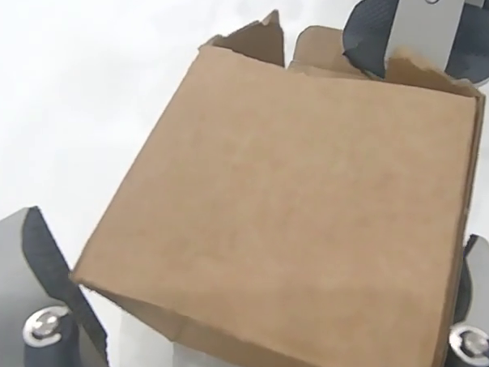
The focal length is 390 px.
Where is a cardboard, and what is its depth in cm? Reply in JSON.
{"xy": [282, 225], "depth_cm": 8.5}
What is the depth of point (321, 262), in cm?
8.1
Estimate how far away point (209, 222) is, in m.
0.09
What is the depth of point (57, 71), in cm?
23.9
